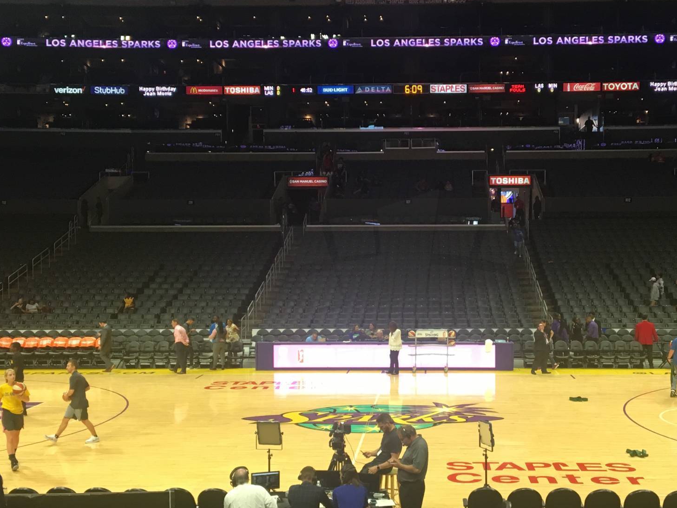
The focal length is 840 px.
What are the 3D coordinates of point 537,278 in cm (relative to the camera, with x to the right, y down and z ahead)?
(720, 90, 2998)

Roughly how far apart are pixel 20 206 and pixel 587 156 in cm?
2564

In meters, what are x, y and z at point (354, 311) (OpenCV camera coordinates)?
(0.53, 1.88, 27.57)

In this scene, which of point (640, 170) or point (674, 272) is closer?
point (674, 272)

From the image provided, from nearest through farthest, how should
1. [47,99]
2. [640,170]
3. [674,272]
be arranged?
[674,272] < [640,170] < [47,99]

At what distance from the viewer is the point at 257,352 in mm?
24928

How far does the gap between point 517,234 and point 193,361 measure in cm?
1452

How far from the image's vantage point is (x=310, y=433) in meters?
15.2

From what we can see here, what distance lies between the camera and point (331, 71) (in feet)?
144

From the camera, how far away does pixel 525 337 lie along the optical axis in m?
25.1

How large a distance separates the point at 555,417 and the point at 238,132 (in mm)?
31415

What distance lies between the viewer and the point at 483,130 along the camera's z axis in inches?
1647

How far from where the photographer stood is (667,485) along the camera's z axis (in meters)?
11.2

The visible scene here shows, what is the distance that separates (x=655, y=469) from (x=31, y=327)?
20618 millimetres

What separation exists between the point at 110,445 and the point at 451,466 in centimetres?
589

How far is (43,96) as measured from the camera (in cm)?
4383

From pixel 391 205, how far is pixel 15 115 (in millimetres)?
21002

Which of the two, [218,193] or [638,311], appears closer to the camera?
[638,311]

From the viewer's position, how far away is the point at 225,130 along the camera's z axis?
1751 inches

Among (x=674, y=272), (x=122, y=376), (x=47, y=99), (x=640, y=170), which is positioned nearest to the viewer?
(x=122, y=376)

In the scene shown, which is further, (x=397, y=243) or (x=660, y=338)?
(x=397, y=243)

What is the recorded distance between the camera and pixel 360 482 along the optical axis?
918 centimetres

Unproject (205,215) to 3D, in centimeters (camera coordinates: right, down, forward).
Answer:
(-567, -163, 3677)
